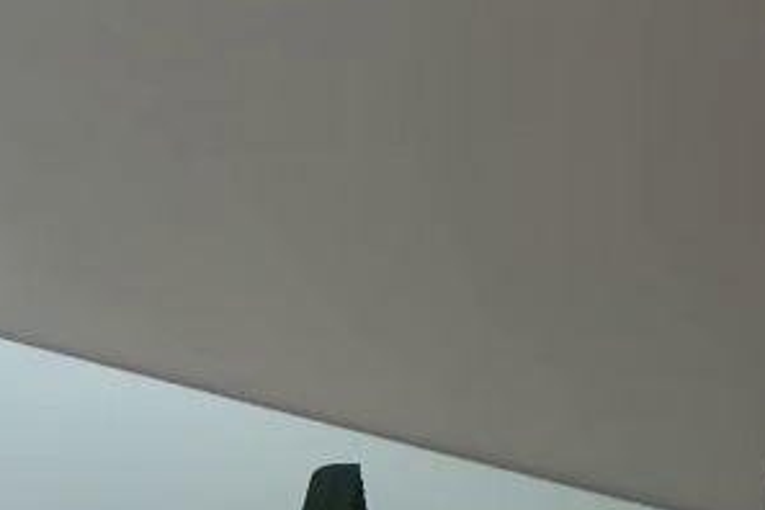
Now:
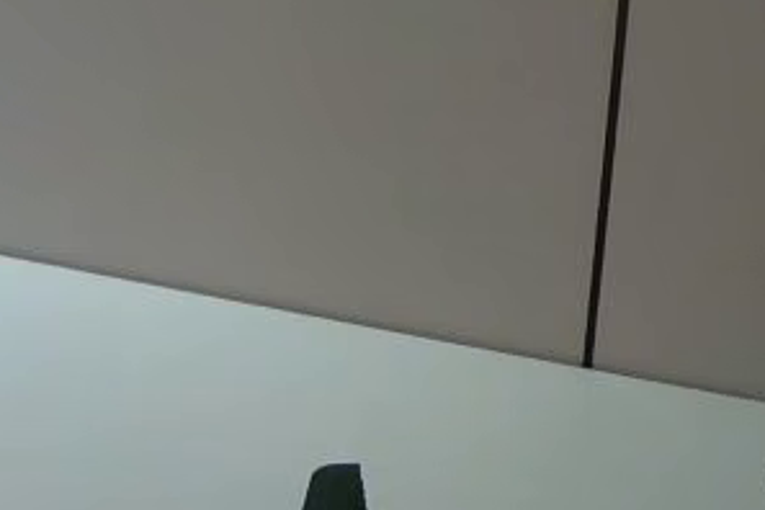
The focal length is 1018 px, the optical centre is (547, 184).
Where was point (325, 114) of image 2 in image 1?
[527, 267]
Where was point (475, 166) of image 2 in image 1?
[675, 324]
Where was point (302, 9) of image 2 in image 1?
[514, 165]
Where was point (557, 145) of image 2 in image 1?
[762, 308]
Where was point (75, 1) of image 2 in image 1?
[293, 150]
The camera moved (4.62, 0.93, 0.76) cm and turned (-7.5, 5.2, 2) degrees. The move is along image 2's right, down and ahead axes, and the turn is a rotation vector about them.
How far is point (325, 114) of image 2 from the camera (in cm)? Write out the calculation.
In image 1: (527, 267)
Lens distortion: small
Without the rotation = (527, 267) rotated by (7.5, -5.2, -2) degrees = (435, 136)
Parallax in x = 435 - 325 = 110 px
Pixels from centre = 435 - 547 = -112 px
Depth = (focal length * move right - pixels from centre * move ahead) / parallax = (1018 * 4.62 - (-112) * 0.76) / 110 = (4703.16 - (-85.12)) / 110 = 4788.28 / 110 = 43.5 cm
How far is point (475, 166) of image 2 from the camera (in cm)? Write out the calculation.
In image 1: (675, 324)
Lens distortion: small
Without the rotation = (675, 324) rotated by (7.5, -5.2, -2) degrees = (584, 186)
Parallax in x = 584 - 475 = 109 px
Pixels from centre = 584 - 547 = 37 px
Depth = (focal length * move right - pixels from centre * move ahead) / parallax = (1018 * 4.62 - 37 * 0.76) / 109 = (4703.16 - 28.12) / 109 = 4675.04 / 109 = 42.9 cm
